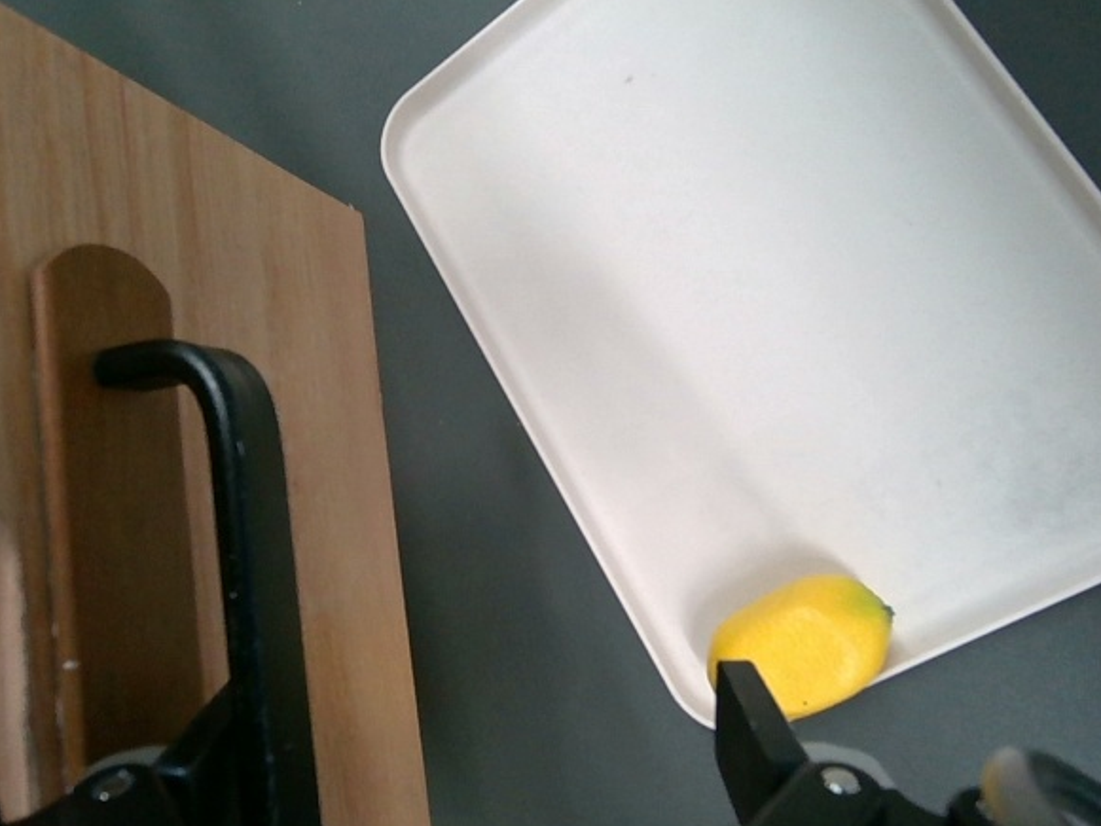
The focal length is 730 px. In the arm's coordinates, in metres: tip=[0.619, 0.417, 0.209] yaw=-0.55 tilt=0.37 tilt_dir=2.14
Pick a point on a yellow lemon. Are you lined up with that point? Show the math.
Yellow lemon: pixel (800, 645)
Going straight down, the gripper lands at: (669, 539)
Offset right in the picture: about 0.061 m
Offset up in the picture: about -0.039 m
Picture right, in the arm's axes = (cos(yaw), sin(yaw)) = (cos(-0.55), sin(-0.55)) = (0.853, -0.523)
Picture up, in the arm's axes = (-sin(yaw), cos(yaw)) = (0.523, 0.853)
Move = offset right * picture right + offset up * picture up = 0.061 * (0.853, -0.523) + (-0.039) * (0.523, 0.853) = (0.032, -0.065) m
New position = tip + move = (0.619, 0.417) + (0.032, -0.065) = (0.651, 0.352) m
Distance to move = sqrt(0.032^2 + (-0.065)^2) = 0.072 m
Lined up (within 0.02 m)? 0.072 >= 0.02, so no
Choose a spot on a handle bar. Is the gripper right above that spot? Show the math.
Handle bar: pixel (252, 574)
Going straight down, the gripper lands at: (669, 539)
Offset right in the picture: about -0.024 m
Offset up in the picture: about 0.028 m, ignoring height (the point only appears below the landing spot because of the viewpoint)
Picture right, in the arm's axes = (cos(yaw), sin(yaw)) = (cos(-0.55), sin(-0.55)) = (0.853, -0.523)
Picture up, in the arm's axes = (-sin(yaw), cos(yaw)) = (0.523, 0.853)
Move = offset right * picture right + offset up * picture up = -0.024 * (0.853, -0.523) + 0.028 * (0.523, 0.853) = (-0.006, 0.036) m
New position = tip + move = (0.619, 0.417) + (-0.006, 0.036) = (0.613, 0.453) m
Distance to move = sqrt((-0.006)^2 + 0.036^2) = 0.036 m
Lined up (within 0.02 m)? 0.036 >= 0.02, so no
